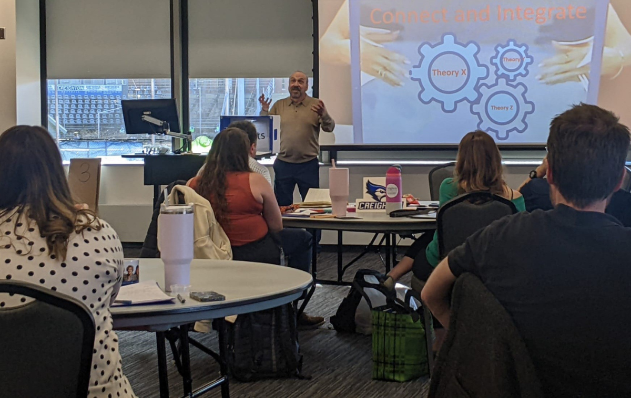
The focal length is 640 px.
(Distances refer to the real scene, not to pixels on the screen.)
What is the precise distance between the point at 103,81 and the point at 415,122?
10.7 ft

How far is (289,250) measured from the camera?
3.51 m

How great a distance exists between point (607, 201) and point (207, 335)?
270cm

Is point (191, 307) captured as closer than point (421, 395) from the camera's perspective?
Yes

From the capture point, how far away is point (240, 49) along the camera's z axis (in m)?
6.34

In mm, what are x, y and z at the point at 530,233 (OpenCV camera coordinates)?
(373, 61, 1101)

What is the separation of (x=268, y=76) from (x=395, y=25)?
4.62 ft

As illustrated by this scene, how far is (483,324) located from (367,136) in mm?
4734

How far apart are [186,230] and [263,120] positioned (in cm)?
355

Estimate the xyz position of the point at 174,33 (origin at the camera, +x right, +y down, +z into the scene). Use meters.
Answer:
(-1.41, -1.65, 6.34)

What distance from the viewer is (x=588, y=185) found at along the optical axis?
1.13 metres

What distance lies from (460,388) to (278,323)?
176 centimetres

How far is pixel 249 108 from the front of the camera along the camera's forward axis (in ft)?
21.1

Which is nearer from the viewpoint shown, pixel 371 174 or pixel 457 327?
pixel 457 327

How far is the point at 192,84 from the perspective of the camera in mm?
6500

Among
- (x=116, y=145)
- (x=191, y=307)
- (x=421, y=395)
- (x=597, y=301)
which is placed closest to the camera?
(x=597, y=301)

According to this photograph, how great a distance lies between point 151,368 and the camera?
298 cm

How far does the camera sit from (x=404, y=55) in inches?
221

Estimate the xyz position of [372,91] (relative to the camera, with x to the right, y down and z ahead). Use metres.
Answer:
(0.51, -0.97, 5.69)

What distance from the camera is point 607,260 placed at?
105 centimetres

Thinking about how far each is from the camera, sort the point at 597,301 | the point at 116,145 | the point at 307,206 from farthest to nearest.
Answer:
the point at 116,145
the point at 307,206
the point at 597,301

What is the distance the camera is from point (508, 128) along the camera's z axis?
5602 millimetres

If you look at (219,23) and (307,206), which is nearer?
(307,206)
